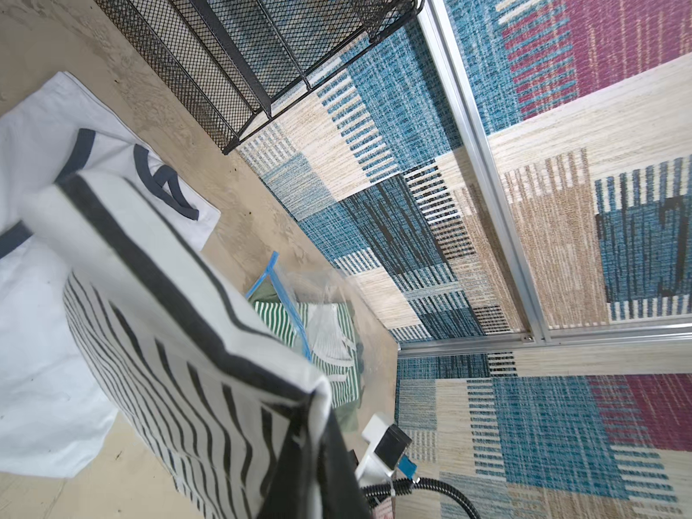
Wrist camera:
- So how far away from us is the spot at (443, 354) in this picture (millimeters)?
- Around 926 mm
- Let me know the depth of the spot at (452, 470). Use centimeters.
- Around 74.5 cm
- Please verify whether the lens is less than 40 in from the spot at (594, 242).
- Yes
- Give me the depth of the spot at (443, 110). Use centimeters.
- Around 45.9 cm
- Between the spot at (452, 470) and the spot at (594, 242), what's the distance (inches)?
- Around 22.3 in
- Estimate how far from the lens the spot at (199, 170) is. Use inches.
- Around 18.1 in
